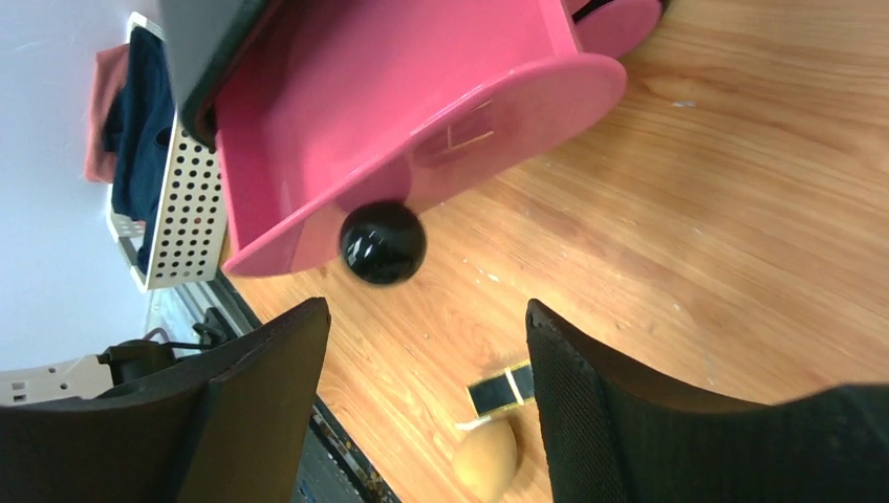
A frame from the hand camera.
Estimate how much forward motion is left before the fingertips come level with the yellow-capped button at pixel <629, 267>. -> Not in view.
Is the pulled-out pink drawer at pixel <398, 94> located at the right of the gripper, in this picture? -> No.
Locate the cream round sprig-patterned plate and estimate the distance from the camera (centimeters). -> Not in view.
